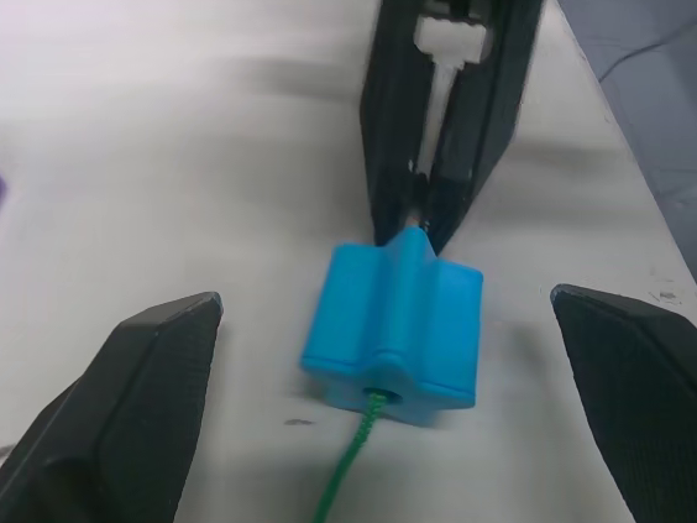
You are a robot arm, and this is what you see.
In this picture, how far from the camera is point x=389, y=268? 3.9 in
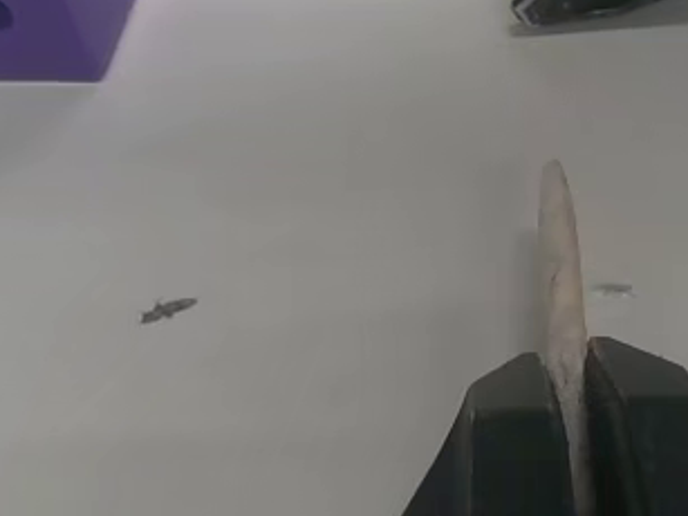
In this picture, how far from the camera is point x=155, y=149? 5.8 in
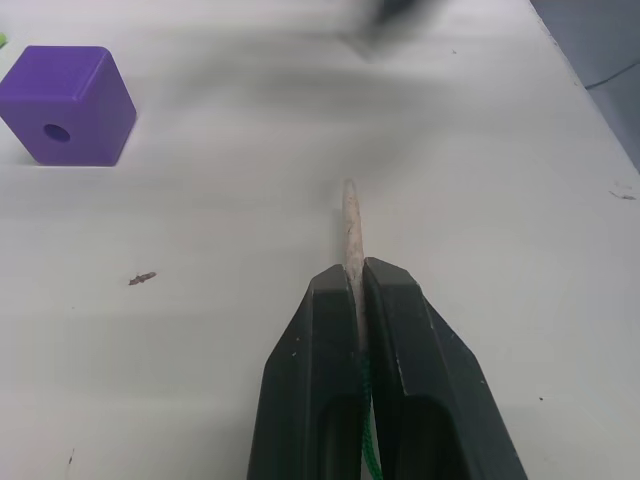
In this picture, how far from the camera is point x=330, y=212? 5.0 in
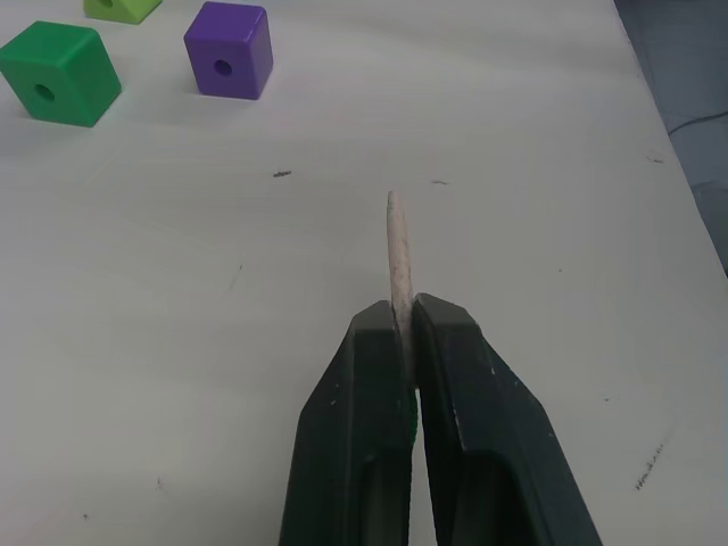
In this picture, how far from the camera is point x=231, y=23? 7.4 in
